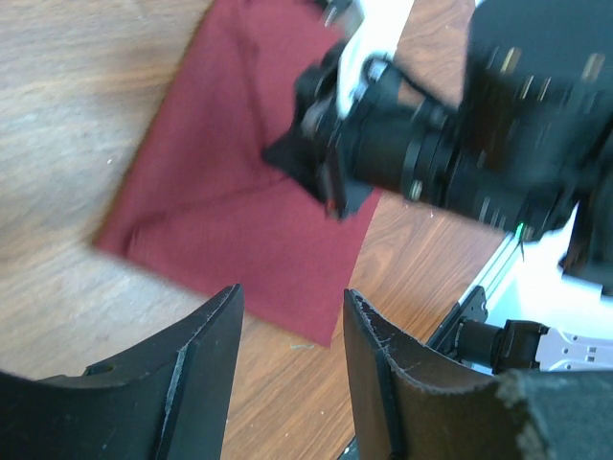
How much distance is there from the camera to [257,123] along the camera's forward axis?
0.30 meters

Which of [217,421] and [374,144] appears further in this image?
[374,144]

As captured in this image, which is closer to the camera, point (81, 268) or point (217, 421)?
point (217, 421)

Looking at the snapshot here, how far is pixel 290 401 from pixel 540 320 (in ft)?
2.31

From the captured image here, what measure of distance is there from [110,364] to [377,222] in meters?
0.38

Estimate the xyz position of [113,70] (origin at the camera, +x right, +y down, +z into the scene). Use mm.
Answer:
(-126, -103, 234)

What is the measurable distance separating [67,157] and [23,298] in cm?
8.6

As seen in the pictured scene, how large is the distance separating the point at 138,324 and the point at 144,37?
0.19 m

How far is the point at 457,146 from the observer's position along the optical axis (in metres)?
0.19

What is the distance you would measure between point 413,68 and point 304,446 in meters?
0.45

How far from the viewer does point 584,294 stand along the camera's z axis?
0.73 metres

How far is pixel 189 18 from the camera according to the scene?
26.4cm

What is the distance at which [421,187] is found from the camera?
0.674 feet

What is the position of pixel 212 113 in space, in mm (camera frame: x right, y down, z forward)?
(-75, -89, 277)

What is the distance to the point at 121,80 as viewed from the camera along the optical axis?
238 mm

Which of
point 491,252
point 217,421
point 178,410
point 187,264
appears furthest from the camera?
point 491,252

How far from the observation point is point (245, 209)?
0.31 metres

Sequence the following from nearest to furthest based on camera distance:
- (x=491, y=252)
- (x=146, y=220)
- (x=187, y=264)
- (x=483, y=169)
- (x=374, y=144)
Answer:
(x=483, y=169)
(x=374, y=144)
(x=146, y=220)
(x=187, y=264)
(x=491, y=252)

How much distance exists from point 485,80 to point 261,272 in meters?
0.24

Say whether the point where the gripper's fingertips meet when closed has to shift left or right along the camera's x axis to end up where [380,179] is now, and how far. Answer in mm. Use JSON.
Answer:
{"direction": "right", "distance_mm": 48}

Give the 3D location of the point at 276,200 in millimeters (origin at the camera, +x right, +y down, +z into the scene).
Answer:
(-32, -28, 327)

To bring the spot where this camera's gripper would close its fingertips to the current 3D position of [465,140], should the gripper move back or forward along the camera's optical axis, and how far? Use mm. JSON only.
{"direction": "forward", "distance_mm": 23}

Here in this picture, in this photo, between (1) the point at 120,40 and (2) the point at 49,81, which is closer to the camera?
(2) the point at 49,81

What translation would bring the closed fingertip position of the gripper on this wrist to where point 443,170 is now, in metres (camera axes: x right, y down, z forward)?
(0.077, -0.057, 0.047)

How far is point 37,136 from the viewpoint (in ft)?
0.69

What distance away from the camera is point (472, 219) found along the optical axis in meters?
0.20

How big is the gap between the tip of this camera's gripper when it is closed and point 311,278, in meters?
0.22
